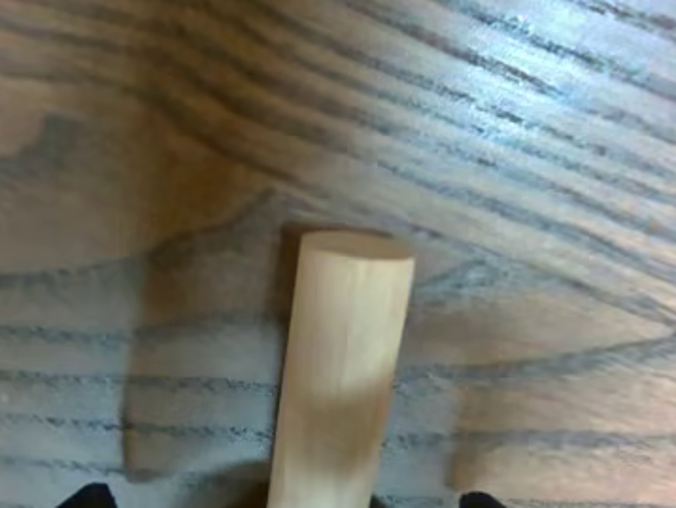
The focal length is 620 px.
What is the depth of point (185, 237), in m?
0.089
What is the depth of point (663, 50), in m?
0.079
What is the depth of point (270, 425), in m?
0.101
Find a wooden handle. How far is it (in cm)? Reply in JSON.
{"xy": [355, 265], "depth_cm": 7.6}
